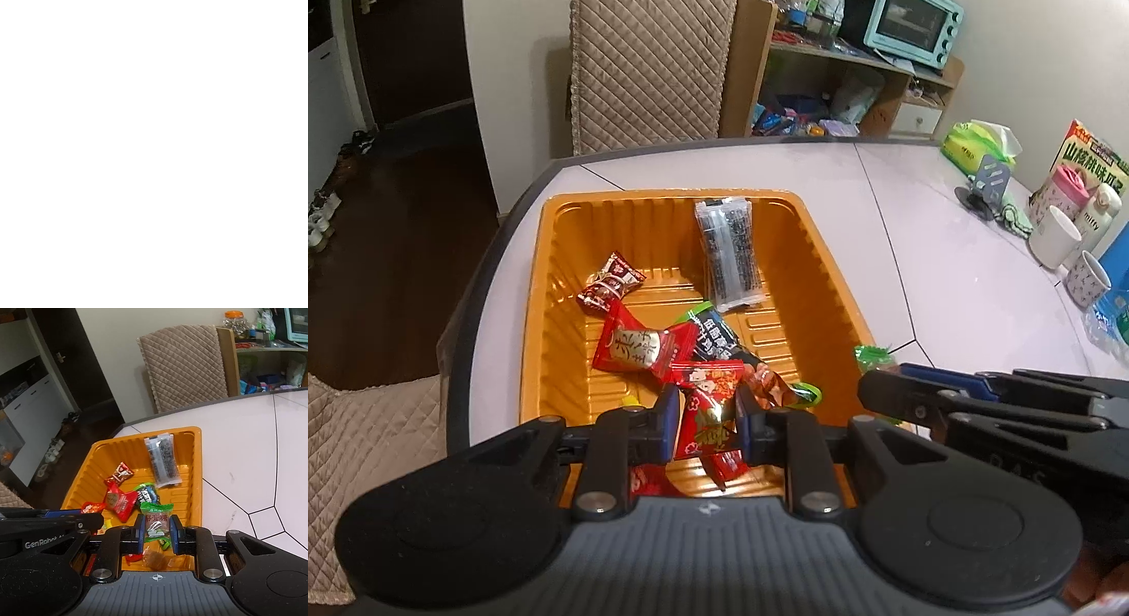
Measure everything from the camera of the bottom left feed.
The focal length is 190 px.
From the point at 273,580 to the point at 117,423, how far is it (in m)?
2.287

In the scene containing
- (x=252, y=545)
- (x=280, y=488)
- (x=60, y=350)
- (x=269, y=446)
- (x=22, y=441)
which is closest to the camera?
(x=252, y=545)

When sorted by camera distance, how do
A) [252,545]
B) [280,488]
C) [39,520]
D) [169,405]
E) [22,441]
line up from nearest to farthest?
[252,545], [39,520], [280,488], [169,405], [22,441]

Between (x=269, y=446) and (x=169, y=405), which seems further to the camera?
(x=169, y=405)

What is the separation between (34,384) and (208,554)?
2.791 metres

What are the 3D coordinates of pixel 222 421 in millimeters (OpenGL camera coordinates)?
(163, 98, -424)

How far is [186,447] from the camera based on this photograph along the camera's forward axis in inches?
13.07

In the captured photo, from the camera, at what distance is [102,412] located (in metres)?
2.638

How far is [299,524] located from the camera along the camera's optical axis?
7.97 inches

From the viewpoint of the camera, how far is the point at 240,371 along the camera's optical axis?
109.9 cm

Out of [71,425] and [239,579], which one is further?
[71,425]

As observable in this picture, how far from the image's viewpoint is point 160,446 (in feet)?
1.048

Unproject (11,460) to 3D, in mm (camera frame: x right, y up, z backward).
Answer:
(-1504, 42, -1583)

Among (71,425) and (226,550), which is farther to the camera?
(71,425)

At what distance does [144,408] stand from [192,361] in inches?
22.60

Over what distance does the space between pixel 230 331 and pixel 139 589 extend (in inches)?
38.08

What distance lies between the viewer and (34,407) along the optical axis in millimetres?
2010

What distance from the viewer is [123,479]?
363mm

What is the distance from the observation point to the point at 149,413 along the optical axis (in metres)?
1.429

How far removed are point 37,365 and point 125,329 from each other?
2.067 metres

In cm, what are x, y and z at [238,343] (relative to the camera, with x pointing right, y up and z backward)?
(44.0, 62.9, -77.8)

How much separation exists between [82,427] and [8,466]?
1.233m

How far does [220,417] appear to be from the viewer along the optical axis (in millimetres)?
437
